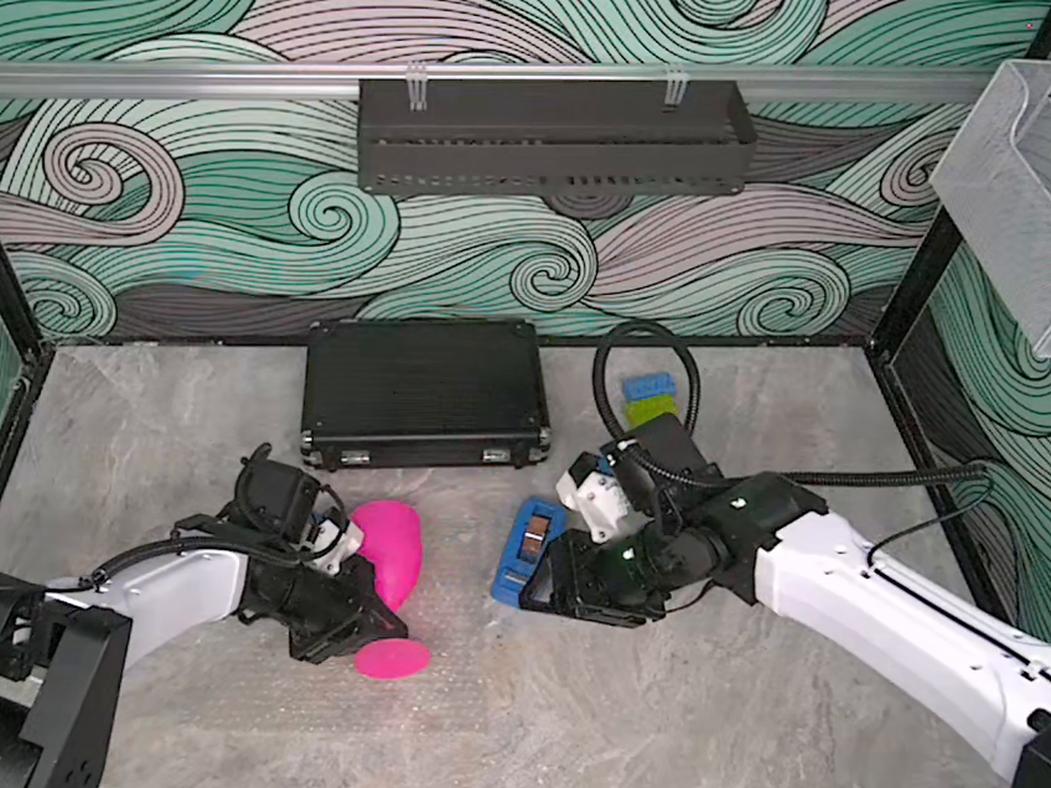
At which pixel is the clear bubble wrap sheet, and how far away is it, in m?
(254, 709), 0.896 m
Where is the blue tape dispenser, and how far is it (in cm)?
(539, 522), 99.6 cm
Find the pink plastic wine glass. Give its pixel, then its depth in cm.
(392, 533), 93.4 cm
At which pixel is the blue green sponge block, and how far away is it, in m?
(647, 399), 1.152 m
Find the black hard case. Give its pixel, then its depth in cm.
(461, 371), 116.9 cm
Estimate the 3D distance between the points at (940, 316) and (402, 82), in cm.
75.9
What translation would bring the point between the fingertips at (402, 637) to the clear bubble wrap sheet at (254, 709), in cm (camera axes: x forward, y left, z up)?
0.5, 14.7, -7.3
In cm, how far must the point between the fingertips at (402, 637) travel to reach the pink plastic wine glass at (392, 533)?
10.7
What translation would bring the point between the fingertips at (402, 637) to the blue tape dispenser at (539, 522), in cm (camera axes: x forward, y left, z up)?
10.5, -15.0, 10.2
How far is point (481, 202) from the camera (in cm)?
109.8
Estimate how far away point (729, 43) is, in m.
0.96
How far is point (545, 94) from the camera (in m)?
0.97
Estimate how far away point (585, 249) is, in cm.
118.1
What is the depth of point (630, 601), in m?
0.73
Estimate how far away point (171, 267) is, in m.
1.17
